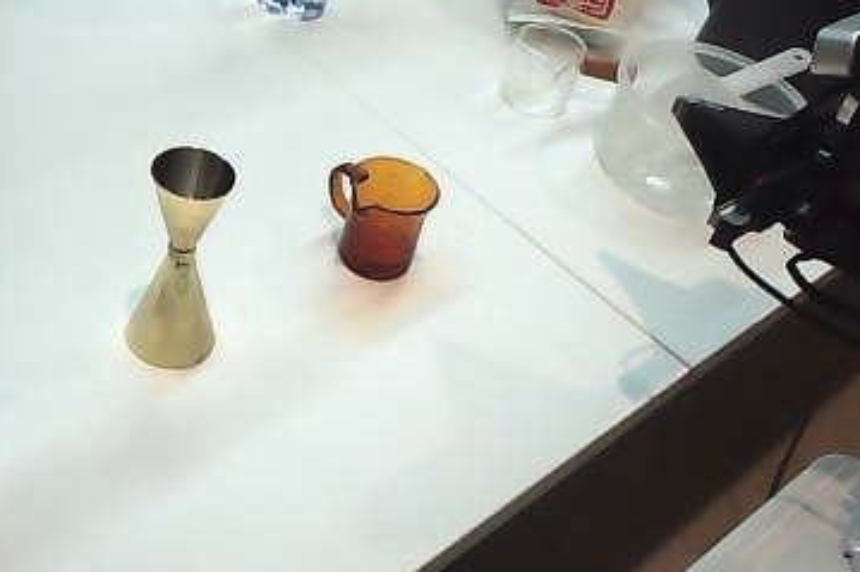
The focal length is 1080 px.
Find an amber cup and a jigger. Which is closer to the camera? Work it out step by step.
Amber cup: pixel (384, 195), depth ≈ 69.7 cm
Jigger: pixel (171, 331), depth ≈ 61.8 cm
Comparison: 61.8 < 69.7
Closer: jigger
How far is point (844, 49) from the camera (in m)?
0.545
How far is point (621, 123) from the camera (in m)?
0.848
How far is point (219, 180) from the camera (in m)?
0.570
